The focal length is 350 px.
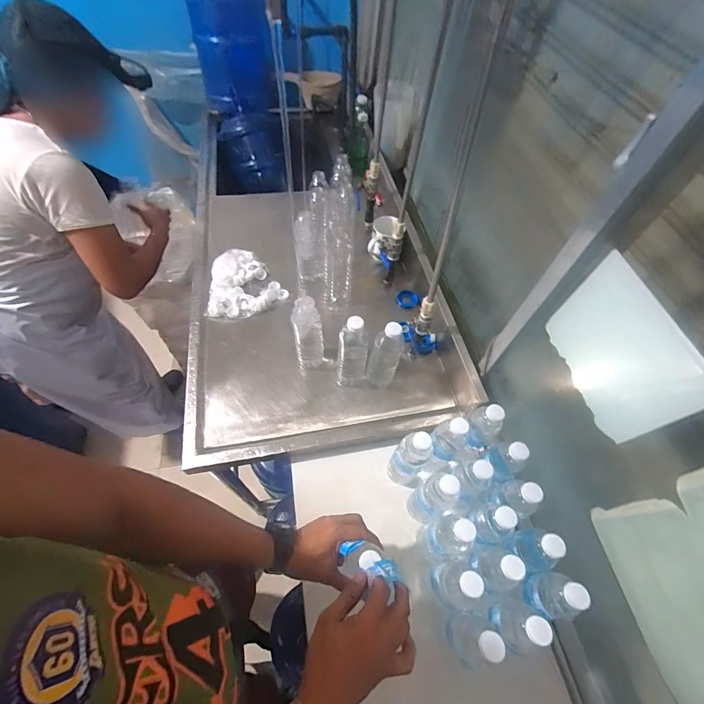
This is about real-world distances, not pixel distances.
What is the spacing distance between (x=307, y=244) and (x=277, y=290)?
15.2 cm

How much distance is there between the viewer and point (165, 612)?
33.9 centimetres

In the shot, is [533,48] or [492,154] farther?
[492,154]

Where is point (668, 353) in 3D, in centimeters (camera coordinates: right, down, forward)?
(36.3, 0.2, 40.2)

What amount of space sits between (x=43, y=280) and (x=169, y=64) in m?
0.99

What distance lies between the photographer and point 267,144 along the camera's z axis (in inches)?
48.42

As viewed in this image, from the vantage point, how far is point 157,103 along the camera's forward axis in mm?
1372

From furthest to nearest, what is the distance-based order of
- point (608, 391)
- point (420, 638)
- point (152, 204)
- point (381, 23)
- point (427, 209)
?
point (381, 23), point (427, 209), point (152, 204), point (420, 638), point (608, 391)

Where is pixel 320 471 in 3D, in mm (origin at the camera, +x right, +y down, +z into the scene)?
(-67, 258, 757)

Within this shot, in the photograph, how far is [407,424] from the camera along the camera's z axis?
792 millimetres

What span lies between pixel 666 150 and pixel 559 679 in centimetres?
78.1

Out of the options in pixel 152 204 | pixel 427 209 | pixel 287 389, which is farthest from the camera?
pixel 427 209

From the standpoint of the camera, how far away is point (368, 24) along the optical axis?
1516mm

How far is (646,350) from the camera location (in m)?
0.43

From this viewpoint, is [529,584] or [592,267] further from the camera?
[529,584]

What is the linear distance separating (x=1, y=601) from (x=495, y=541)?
2.024 ft

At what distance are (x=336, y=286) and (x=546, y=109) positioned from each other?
0.68 m

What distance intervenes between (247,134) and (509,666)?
1.56 meters

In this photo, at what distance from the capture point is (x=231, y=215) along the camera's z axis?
3.456 ft

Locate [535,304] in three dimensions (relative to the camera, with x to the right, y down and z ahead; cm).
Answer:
(30.4, -7.8, 58.1)

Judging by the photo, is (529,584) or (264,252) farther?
(264,252)

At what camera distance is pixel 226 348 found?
2.812 ft

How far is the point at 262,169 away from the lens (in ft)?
4.25
